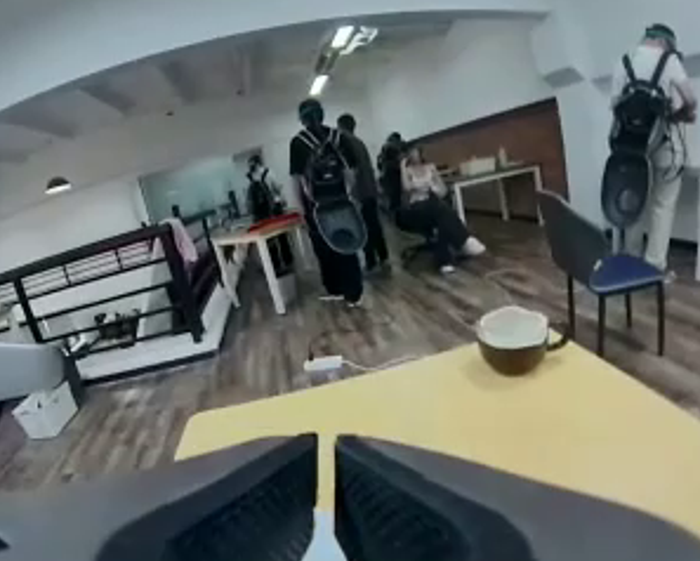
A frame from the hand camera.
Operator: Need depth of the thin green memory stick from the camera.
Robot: no thin green memory stick in this image
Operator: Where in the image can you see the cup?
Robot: x=519, y=340
